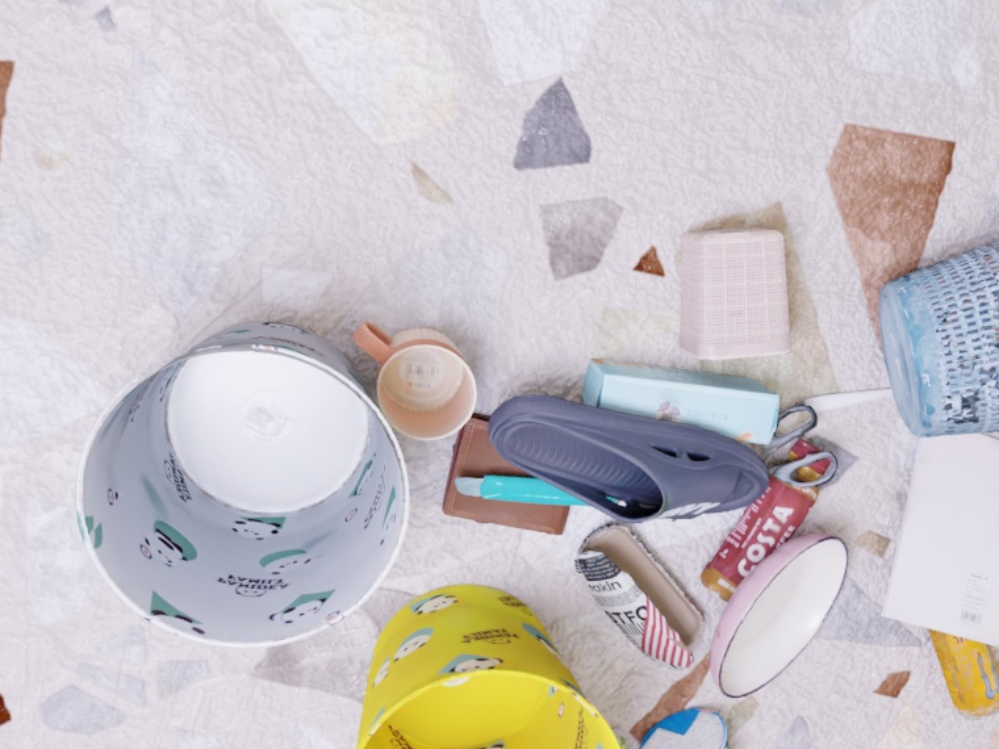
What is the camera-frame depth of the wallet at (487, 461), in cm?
114.4
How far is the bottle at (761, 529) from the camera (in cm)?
119.7
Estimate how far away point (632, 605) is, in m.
1.16
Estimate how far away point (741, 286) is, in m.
1.06
